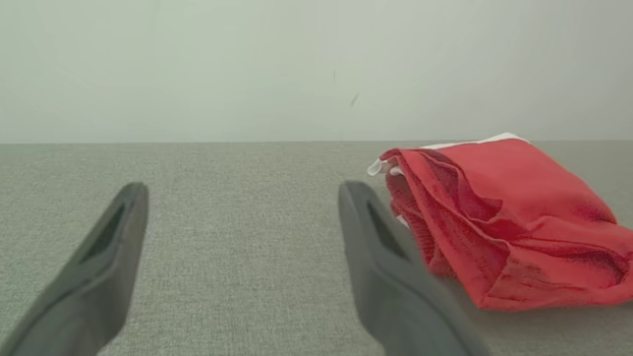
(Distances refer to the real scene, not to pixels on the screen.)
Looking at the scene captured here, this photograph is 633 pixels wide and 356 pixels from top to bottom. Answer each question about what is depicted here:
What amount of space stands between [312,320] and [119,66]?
18.54 inches

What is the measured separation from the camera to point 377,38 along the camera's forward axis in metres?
0.666

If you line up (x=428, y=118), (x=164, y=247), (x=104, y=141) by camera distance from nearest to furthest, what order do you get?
(x=164, y=247)
(x=104, y=141)
(x=428, y=118)

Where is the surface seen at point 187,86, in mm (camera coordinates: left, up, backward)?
(174, 127, -630)

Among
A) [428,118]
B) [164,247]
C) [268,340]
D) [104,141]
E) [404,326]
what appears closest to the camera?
[404,326]

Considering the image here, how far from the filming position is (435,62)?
2.304 feet

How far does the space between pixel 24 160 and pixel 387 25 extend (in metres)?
0.485

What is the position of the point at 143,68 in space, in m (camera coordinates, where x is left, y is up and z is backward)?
(0.227, 0.148, -0.605)

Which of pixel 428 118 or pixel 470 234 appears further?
pixel 428 118

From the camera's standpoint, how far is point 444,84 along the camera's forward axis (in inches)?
28.36

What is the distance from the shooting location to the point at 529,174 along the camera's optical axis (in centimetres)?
34.3

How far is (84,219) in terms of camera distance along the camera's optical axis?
33.2cm

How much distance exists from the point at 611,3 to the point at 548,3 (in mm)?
99

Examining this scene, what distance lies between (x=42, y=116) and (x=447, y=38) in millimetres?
569

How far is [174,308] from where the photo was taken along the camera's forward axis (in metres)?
0.269

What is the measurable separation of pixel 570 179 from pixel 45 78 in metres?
0.591

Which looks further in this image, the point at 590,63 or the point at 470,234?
the point at 590,63

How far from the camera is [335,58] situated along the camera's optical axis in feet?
2.178

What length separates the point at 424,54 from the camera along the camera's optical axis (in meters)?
0.693

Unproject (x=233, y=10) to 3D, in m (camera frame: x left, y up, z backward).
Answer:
(0.106, 0.217, -0.603)

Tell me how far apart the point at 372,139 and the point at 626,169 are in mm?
311

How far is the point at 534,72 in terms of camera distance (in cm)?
74.6

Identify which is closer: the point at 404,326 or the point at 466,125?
the point at 404,326
